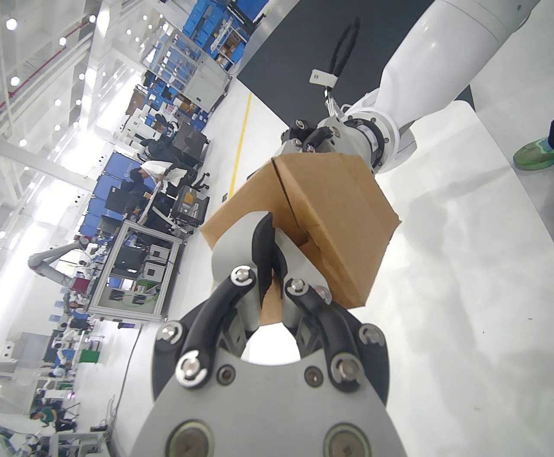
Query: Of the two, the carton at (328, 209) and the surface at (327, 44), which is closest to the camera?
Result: carton at (328, 209)
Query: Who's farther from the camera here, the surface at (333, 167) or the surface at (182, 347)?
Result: surface at (333, 167)
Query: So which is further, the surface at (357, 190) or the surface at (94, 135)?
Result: surface at (94, 135)
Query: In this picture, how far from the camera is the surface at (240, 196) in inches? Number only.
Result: 5.0
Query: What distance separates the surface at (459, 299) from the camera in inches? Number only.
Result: 11.1
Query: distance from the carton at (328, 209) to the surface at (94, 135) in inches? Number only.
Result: 306.8
